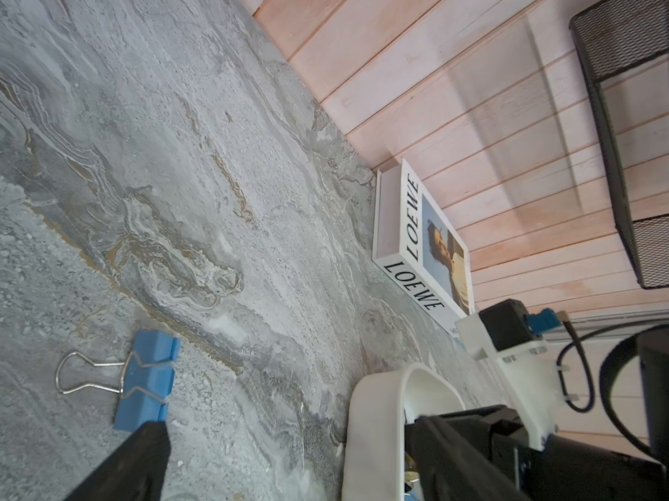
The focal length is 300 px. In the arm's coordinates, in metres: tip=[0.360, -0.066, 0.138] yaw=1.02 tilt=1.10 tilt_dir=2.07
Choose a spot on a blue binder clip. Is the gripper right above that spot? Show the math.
Blue binder clip: pixel (143, 390)
Where the gripper would land: (141, 415)
Error right in the image: about -0.010 m
Error up in the image: about 0.012 m
Image right, in the arm's axes = (cos(yaw), sin(yaw)) = (cos(1.02), sin(1.02)) = (0.523, 0.852)
Image up, in the arm's axes = (-sin(yaw), cos(yaw)) = (-0.852, 0.523)
Move = error right * image right + error up * image up = -0.010 * (0.523, 0.852) + 0.012 * (-0.852, 0.523) = (-0.015, -0.002) m
Goal = tip + move = (0.360, -0.066) + (-0.015, -0.002) = (0.345, -0.068) m
Length of the move = sqrt((-0.015)^2 + (-0.002)^2) = 0.015 m
Lined up (within 0.02 m)? 0.015 < 0.02, so yes
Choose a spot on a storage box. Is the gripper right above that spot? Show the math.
Storage box: pixel (421, 253)
Where the gripper would land: (141, 415)
Error right in the image: about 0.330 m
Error up in the image: about 0.185 m
Image right, in the arm's axes = (cos(yaw), sin(yaw)) = (cos(1.02), sin(1.02)) = (0.523, 0.852)
Image up, in the arm's axes = (-sin(yaw), cos(yaw)) = (-0.852, 0.523)
Move = error right * image right + error up * image up = 0.330 * (0.523, 0.852) + 0.185 * (-0.852, 0.523) = (0.015, 0.378) m
Goal = tip + move = (0.360, -0.066) + (0.015, 0.378) = (0.375, 0.312) m
Length of the move = sqrt(0.015^2 + 0.378^2) = 0.378 m
Lined up (within 0.02 m)? 0.378 >= 0.02, so no
